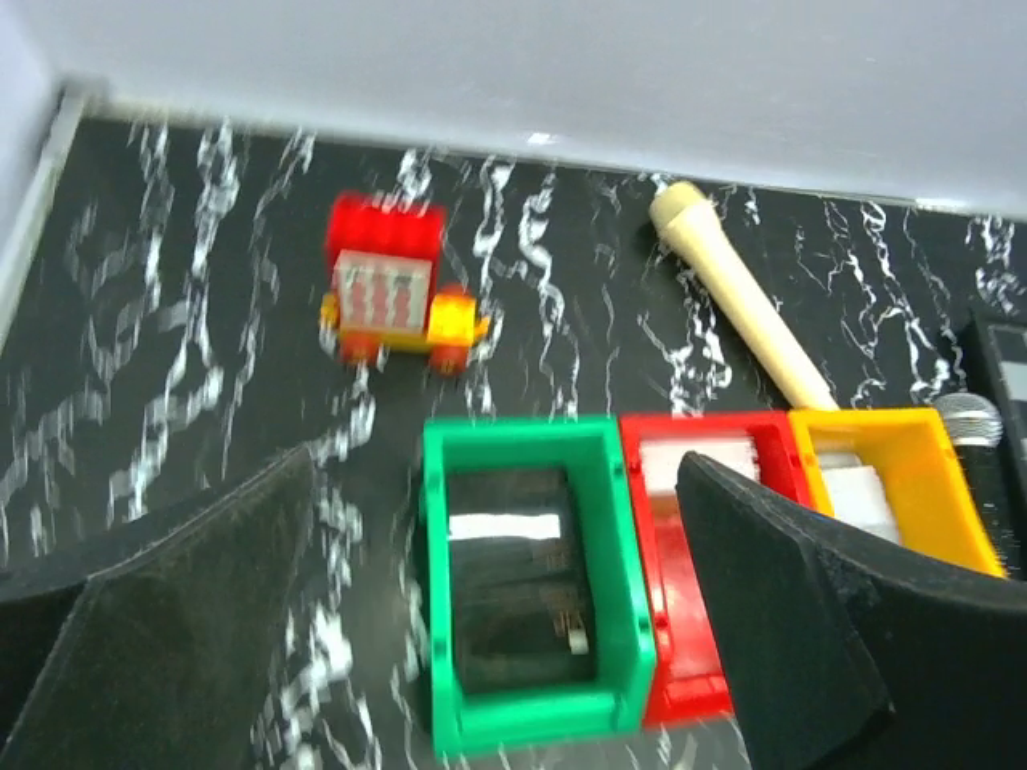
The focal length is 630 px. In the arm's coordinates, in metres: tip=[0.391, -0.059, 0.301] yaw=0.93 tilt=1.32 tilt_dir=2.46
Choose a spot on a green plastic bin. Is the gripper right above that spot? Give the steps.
Green plastic bin: pixel (522, 430)
Going straight down, the gripper lands at: (429, 588)
Gap right in the picture ≈ 0.052 m
Gap up in the picture ≈ 0.095 m
Picture right, in the arm's axes = (cos(yaw), sin(yaw)) = (cos(0.93), sin(0.93)) = (0.598, 0.802)
Picture up, in the arm's axes = (-sin(yaw), cos(yaw)) = (-0.802, 0.598)
Move = gap right * picture right + gap up * picture up = 0.052 * (0.598, 0.802) + 0.095 * (-0.802, 0.598) = (-0.045, 0.099) m
New position = tip + move = (0.391, -0.059) + (-0.045, 0.099) = (0.346, 0.040) m
Distance to move = sqrt((-0.045)^2 + 0.099^2) = 0.109 m
Lined up (within 0.02 m)? 0.109 >= 0.02, so no
